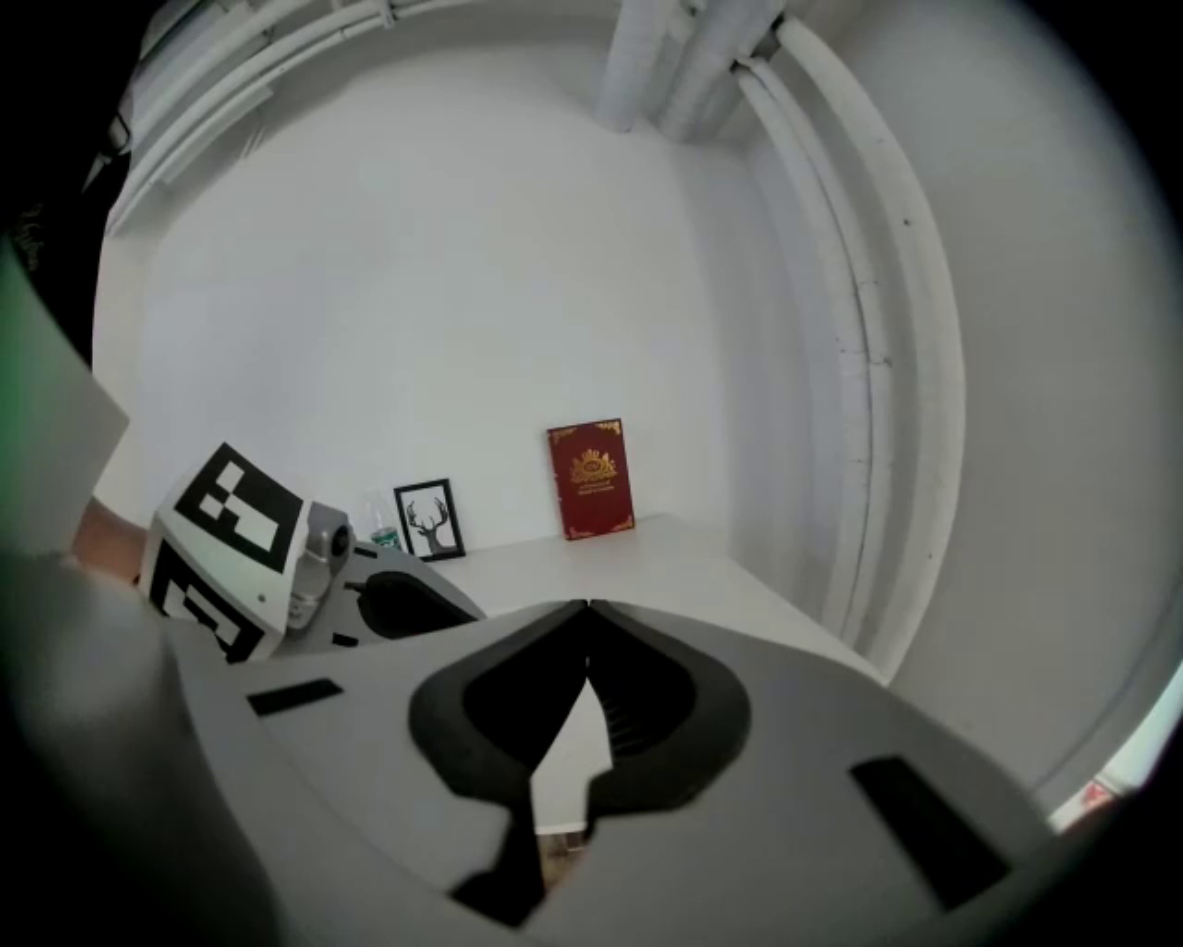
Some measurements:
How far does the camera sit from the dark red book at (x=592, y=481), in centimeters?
It's about 66.2 centimeters away.
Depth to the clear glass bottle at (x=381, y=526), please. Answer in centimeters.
Approximately 53.2 centimeters.
